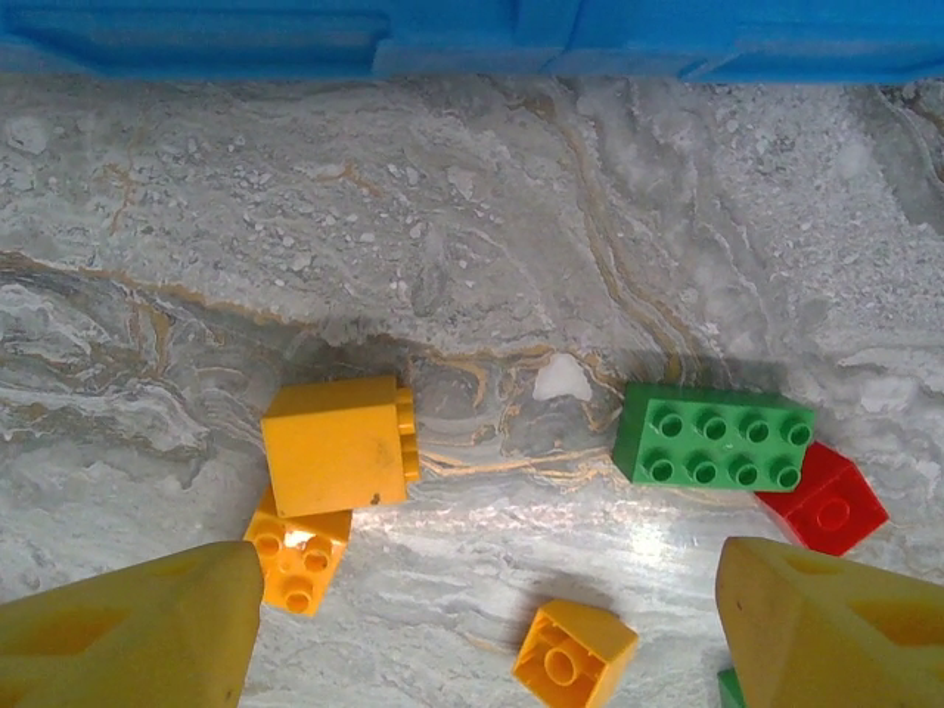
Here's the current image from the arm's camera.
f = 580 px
1. Would the tool's pointing direction hit within 50mm of the blue bin seen at (696, 40)? Return a boolean.
false
2. Would the tool's pointing direction hit within 40mm of the green brick seen at (680, 435)? Return a boolean.
false
3. How far forward along the approach axis does the blue bin seen at (696, 40) sit relative to the gripper's fingertips?
About 75mm along the axis.
4. distance gripper fingertips→the red lego seen at (834, 509)?
About 175mm from the red lego seen at (834, 509).
